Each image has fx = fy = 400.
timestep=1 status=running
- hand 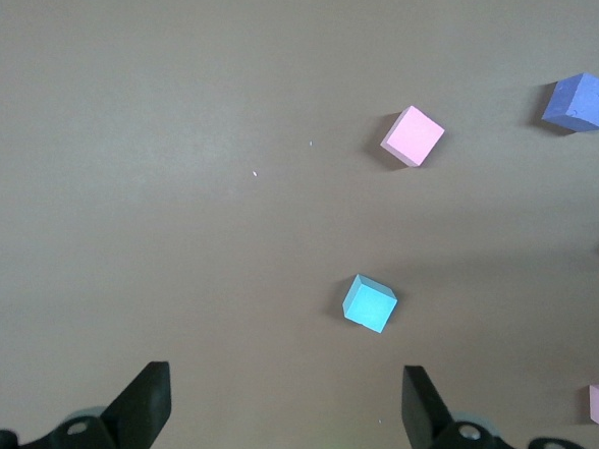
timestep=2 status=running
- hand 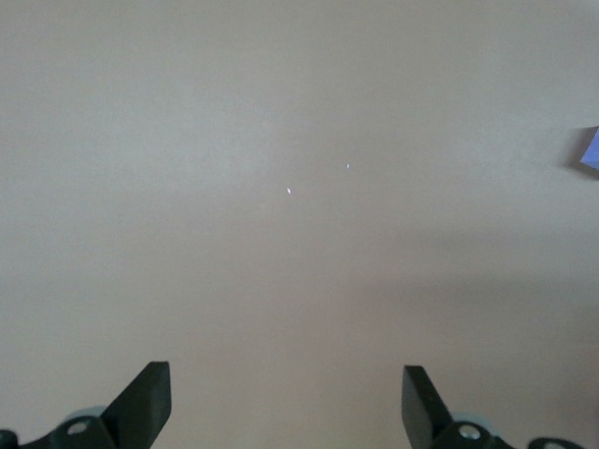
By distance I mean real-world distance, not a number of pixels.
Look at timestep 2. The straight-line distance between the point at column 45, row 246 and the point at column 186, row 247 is 23.8 cm.
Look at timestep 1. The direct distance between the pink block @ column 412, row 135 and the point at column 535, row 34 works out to 25.6 cm.
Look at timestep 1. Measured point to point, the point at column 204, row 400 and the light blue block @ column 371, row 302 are 34.9 cm apart.
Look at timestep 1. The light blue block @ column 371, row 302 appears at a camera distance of 59.2 cm.
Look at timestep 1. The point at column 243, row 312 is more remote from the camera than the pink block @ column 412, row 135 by 10.8 cm.
